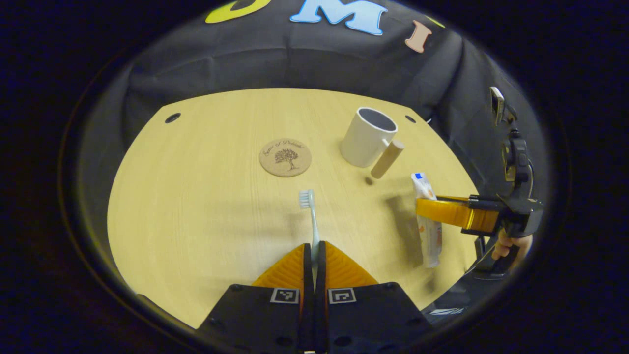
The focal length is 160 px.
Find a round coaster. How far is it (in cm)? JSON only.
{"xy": [285, 154], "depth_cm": 31.5}
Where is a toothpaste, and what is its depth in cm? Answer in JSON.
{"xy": [429, 226], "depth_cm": 17.9}
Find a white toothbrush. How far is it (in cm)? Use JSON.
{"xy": [306, 203], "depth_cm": 17.4}
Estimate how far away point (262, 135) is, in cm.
34.2
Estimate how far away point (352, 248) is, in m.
0.228
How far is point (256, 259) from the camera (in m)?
0.193
